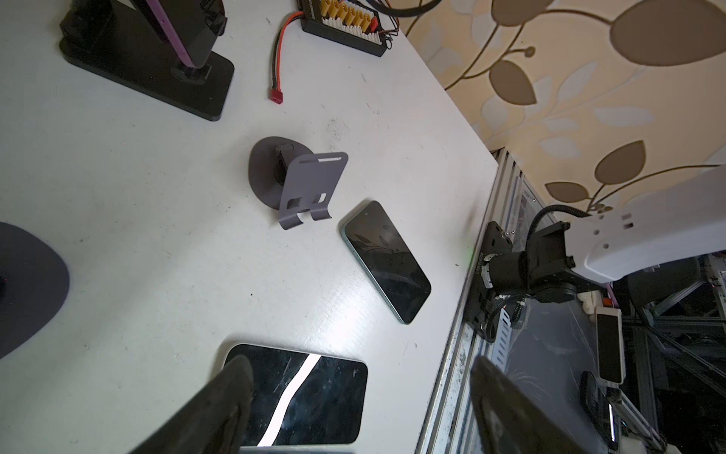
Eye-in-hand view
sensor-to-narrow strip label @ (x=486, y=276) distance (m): 0.411
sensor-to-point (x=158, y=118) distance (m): 0.230
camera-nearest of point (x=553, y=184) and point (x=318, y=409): point (x=318, y=409)
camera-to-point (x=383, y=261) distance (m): 0.321
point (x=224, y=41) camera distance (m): 0.281
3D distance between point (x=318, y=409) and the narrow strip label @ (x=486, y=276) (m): 0.310
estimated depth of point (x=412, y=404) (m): 0.305
